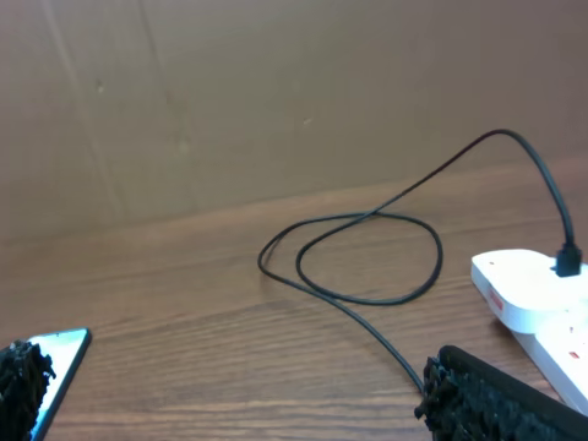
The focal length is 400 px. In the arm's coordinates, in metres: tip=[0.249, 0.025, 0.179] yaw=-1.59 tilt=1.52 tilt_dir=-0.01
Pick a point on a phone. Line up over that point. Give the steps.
Phone: at (64, 344)
Going straight down, the gripper lands: below the picture
Gap right in the picture ≈ -0.232 m
Gap up in the picture ≈ 0.238 m
Picture right, in the arm's axes = (cos(yaw), sin(yaw)) = (cos(-1.59), sin(-1.59)) = (-0.019, -1.000)
Picture up, in the arm's axes = (-sin(yaw), cos(yaw)) = (1.000, -0.019)
Move = gap right × picture right + gap up × picture up = -0.232 × (-0.019, -1.000) + 0.238 × (1.000, -0.019) = (0.242, 0.227) m
Goal = tip + move = (0.249, 0.025) + (0.242, 0.227) = (0.491, 0.252) m
Length of the move = √(0.242² + 0.227²) = 0.332 m
Lined up before moving (within 0.02 m)? 0.332 ≥ 0.02, so no
